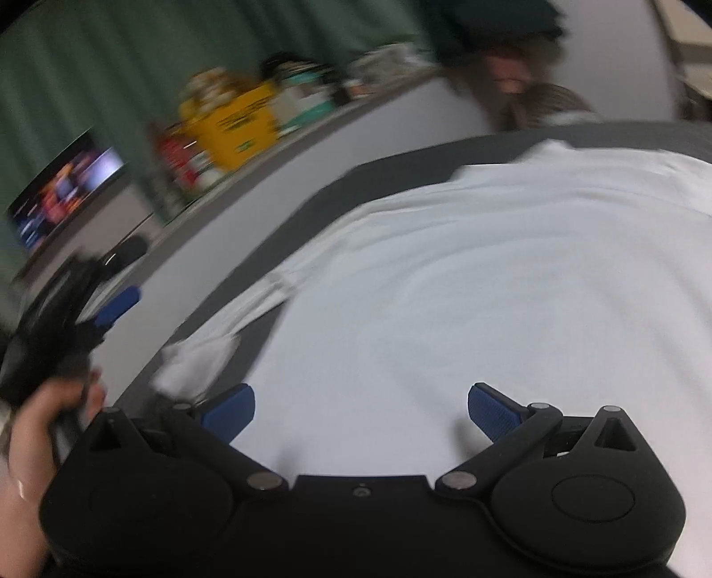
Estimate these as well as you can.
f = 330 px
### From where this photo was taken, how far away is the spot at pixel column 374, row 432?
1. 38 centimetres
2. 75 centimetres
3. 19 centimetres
3. 19 centimetres

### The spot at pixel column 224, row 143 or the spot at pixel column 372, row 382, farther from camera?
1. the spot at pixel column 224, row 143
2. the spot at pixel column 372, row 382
1. the spot at pixel column 224, row 143

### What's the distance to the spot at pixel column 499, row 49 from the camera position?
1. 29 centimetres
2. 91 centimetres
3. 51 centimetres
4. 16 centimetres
2. 91 centimetres

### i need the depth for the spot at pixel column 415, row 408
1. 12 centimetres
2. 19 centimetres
2. 19 centimetres

